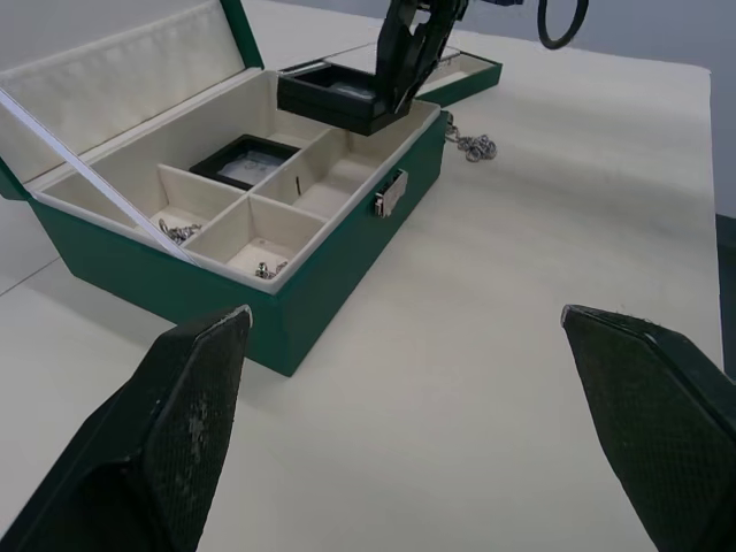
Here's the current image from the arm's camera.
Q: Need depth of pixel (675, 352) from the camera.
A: 71 mm
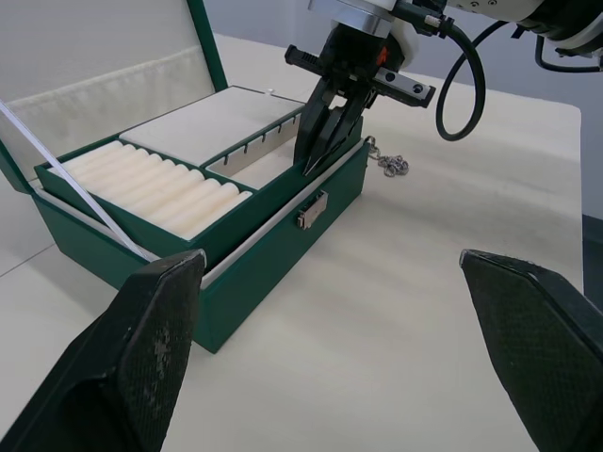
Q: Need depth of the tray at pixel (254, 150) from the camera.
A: 309 mm
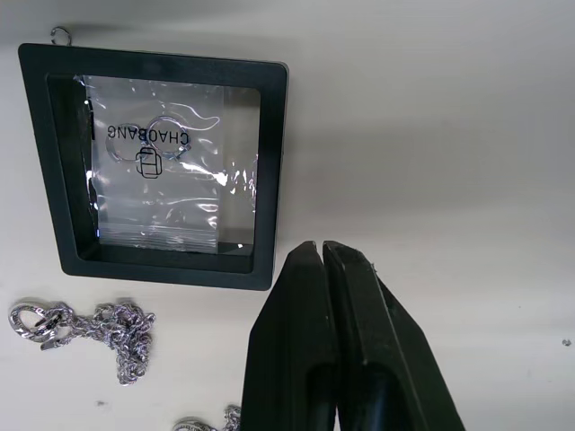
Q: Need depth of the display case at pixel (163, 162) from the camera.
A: 118 mm
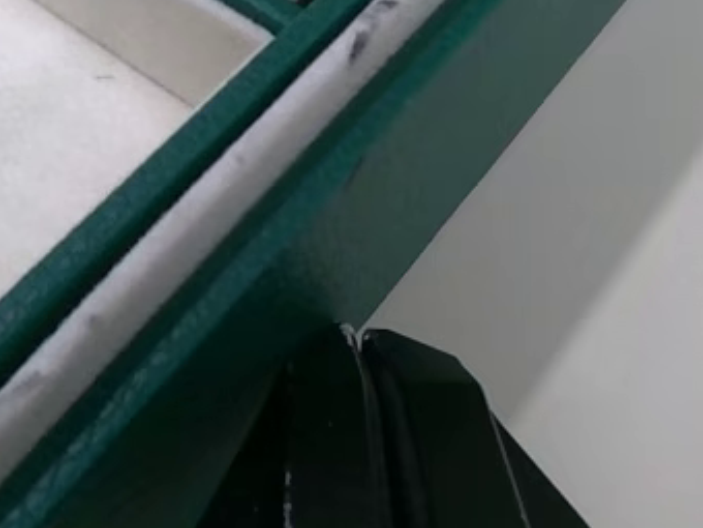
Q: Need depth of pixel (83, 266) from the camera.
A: 64 mm
